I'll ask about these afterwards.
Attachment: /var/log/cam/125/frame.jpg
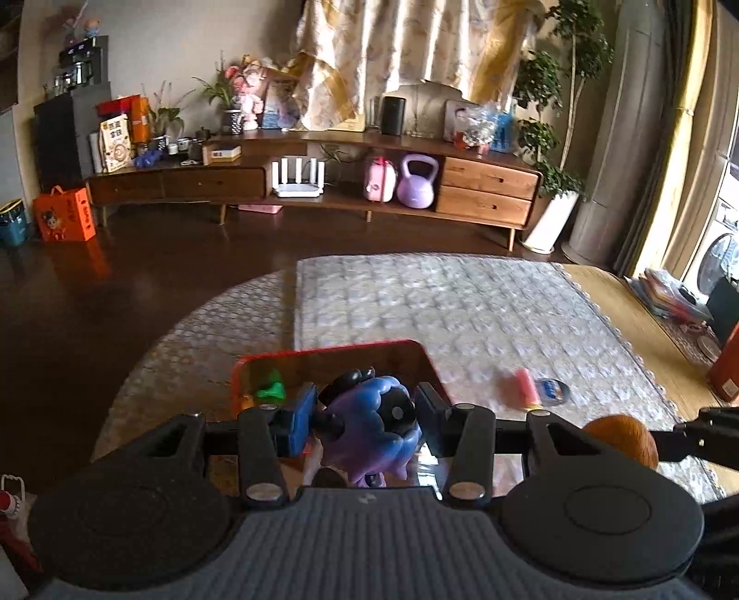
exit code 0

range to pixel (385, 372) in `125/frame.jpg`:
1.2 ft
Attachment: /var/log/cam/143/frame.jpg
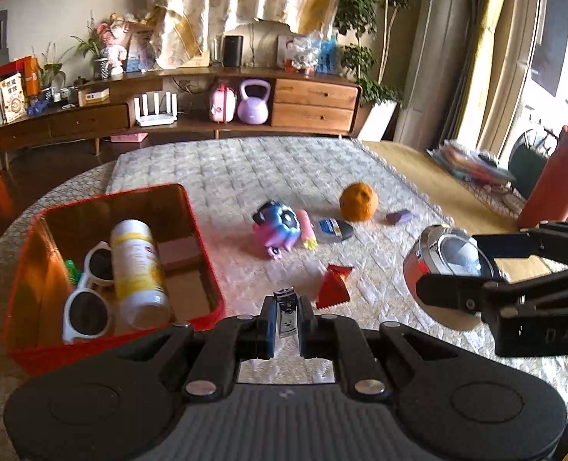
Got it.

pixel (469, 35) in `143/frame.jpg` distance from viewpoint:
4.0 ft
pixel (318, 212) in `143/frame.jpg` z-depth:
1.3 ft
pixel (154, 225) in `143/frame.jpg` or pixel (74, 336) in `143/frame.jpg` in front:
pixel (74, 336) in `143/frame.jpg`
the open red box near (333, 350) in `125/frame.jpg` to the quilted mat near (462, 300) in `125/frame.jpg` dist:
0.9 ft
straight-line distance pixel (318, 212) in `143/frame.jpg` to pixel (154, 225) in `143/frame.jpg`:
0.7 ft
